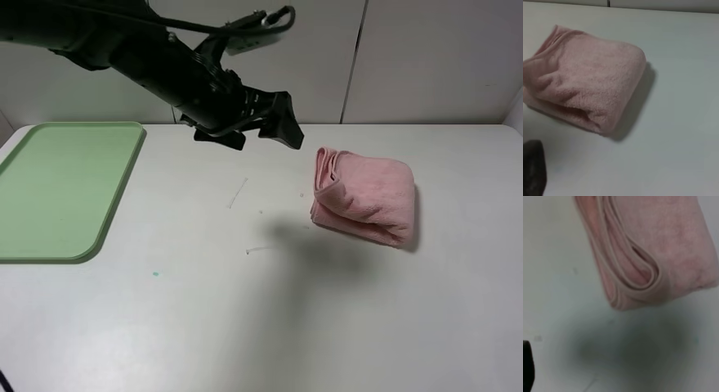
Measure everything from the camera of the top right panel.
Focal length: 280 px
the towel @ (584,79) width across - 16.1 cm.
the towel @ (584,79) distance from lens - 43.4 cm.
